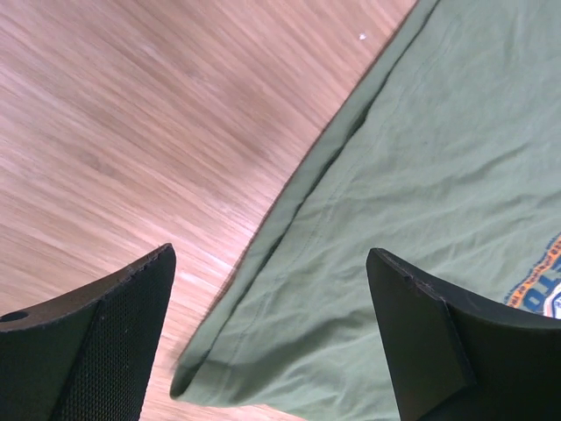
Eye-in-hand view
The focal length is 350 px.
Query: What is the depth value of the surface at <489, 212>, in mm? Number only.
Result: 274
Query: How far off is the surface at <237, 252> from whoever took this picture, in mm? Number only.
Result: 222
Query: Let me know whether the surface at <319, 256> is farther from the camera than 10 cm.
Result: yes
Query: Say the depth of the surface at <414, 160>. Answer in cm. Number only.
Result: 23.7
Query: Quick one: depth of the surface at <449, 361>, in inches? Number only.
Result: 3.2
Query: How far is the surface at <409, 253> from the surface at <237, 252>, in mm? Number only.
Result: 134
